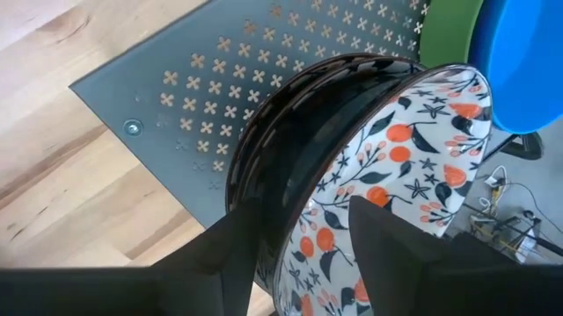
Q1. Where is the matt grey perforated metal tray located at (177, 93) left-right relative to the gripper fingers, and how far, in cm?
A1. 6.4 cm to the left

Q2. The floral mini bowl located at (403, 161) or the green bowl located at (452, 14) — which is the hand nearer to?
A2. the floral mini bowl

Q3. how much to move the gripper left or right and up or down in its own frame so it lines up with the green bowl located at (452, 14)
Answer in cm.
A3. 8.4 cm to the right, 7.6 cm up

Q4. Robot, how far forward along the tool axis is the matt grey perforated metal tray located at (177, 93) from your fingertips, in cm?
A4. approximately 5.5 cm

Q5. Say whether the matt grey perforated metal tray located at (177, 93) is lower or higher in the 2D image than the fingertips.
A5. higher

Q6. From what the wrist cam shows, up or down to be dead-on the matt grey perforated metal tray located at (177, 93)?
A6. up

